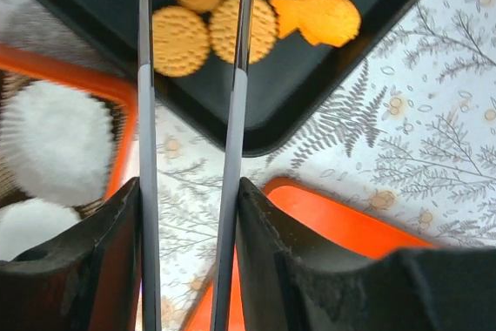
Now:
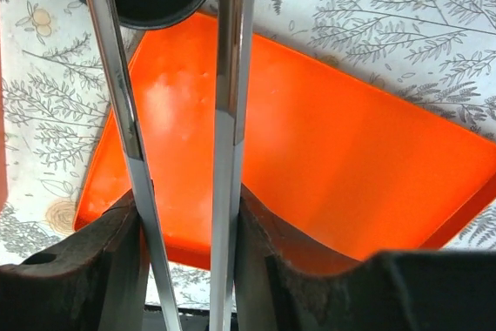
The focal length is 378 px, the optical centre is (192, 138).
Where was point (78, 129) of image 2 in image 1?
[179, 232]
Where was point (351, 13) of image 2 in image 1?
[404, 160]
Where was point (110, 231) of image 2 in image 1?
on the gripper
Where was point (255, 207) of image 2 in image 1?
on the gripper
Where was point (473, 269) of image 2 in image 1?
on the gripper
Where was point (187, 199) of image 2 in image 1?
hidden
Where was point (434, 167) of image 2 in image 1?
hidden
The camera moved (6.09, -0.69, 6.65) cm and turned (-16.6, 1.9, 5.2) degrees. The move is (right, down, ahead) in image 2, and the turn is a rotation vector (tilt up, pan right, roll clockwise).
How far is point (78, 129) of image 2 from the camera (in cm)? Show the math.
In image 1: (179, 232)
Lens distortion: small
Corrected for the turn = (179, 232) rotated by (16.6, -1.9, -5.2) degrees = (170, 122)
Disparity in x = 170 - 78 = 92 px
Pixels from centre = 170 - 192 = -22 px
Depth = (focal length · move right - pixels from centre · move ahead) / disparity = (378 · 6.09 - (-22) · 6.65) / 92 = (2302.02 - (-146.3)) / 92 = 2448.32 / 92 = 26.6 cm
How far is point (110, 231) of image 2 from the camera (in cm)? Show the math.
In image 1: it moves with the camera, so can't triangulate
Depth by eye ≈ 9.0 cm
